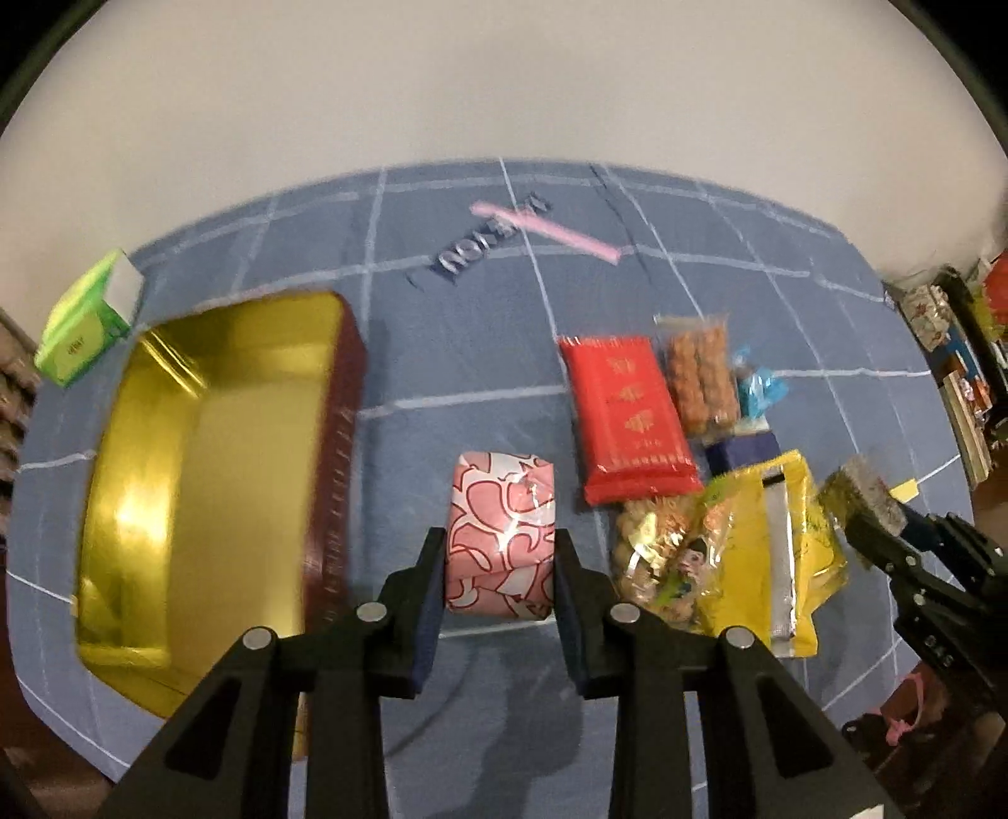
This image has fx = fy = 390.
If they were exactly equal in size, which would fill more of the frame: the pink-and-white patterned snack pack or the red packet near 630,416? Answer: The pink-and-white patterned snack pack
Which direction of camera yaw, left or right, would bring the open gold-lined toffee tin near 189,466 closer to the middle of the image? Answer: Left
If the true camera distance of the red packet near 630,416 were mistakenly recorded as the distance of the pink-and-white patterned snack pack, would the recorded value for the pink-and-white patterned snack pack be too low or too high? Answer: Too high
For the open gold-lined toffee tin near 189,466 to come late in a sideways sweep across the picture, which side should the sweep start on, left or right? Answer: Right
